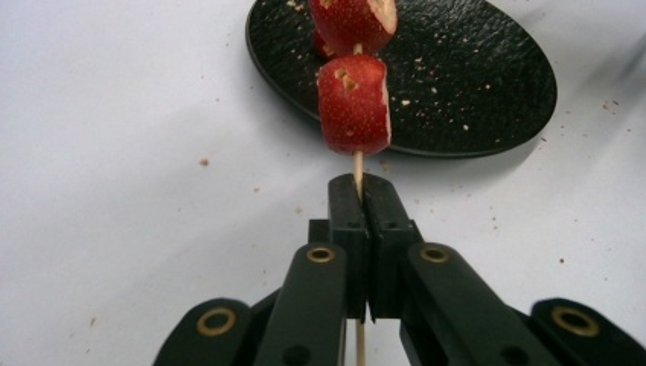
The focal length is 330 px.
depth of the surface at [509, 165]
Approximately 198 mm.
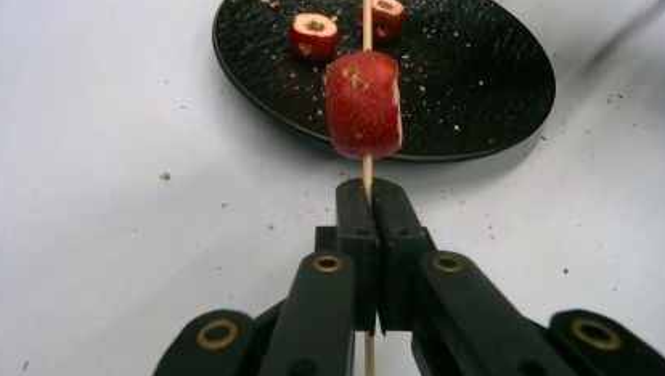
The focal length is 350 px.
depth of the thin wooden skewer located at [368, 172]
Approximately 99 mm.
